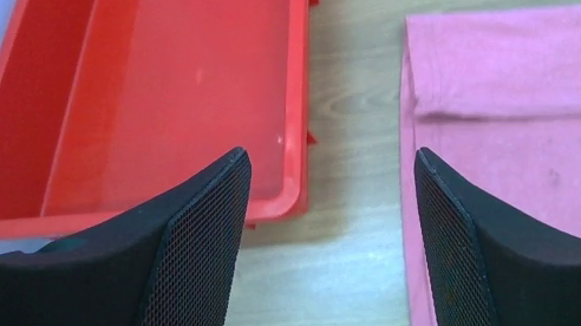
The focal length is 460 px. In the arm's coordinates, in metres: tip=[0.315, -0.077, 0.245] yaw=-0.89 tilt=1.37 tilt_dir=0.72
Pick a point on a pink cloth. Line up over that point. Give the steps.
Pink cloth: pixel (580, 112)
Where the gripper would land: (398, 265)
Error right in the picture ≈ 0.149 m
Error up in the picture ≈ 0.108 m
Picture right, in the arm's axes = (cos(yaw), sin(yaw)) = (cos(-0.89), sin(-0.89)) = (0.629, -0.777)
Picture up, in the arm's axes = (-sin(yaw), cos(yaw)) = (0.777, 0.629)
Move = error right · picture right + error up · picture up = 0.149 · (0.629, -0.777) + 0.108 · (0.777, 0.629) = (0.178, -0.048) m
New position = tip + move = (0.315, -0.077) + (0.178, -0.048) = (0.493, -0.125) m
Distance to move = √(0.178² + (-0.048)²) = 0.184 m
Lined up to begin with (within 0.02 m)? 0.184 ≥ 0.02, so no
